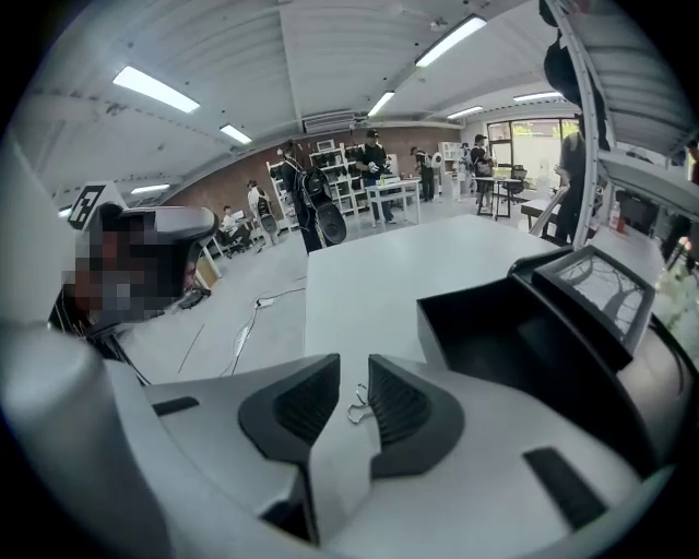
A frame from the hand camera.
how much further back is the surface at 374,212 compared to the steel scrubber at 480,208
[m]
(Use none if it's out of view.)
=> none
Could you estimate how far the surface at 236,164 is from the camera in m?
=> 3.51 m
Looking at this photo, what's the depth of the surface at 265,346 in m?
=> 1.17 m
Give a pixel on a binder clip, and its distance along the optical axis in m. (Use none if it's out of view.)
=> 363,406, 0.13 m
